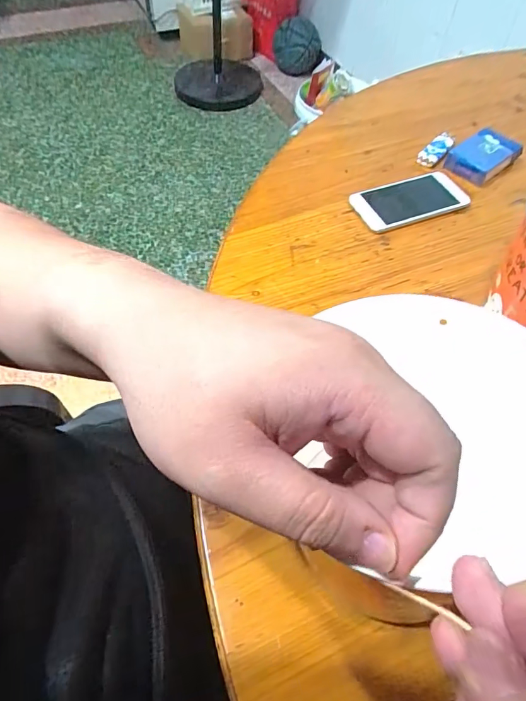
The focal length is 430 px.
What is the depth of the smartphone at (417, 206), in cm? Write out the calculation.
Opposite edges: (357, 215), (458, 186)
Actual size across the view ~ 12.1 cm
Size in pixels = sqrt((458 - 357)**2 + (215 - 186)**2) = 105 px
Depth = focal length * actual size / size in pixels = 430 * 12.1 / 105 = 49.6 cm
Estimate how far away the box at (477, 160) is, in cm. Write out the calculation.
Opposite edges: (443, 168), (522, 146)
Actual size across the view ~ 10.2 cm
Size in pixels = sqrt((522 - 443)**2 + (168 - 146)**2) = 82 px
Depth = focal length * actual size / size in pixels = 430 * 10.2 / 82 = 53.5 cm
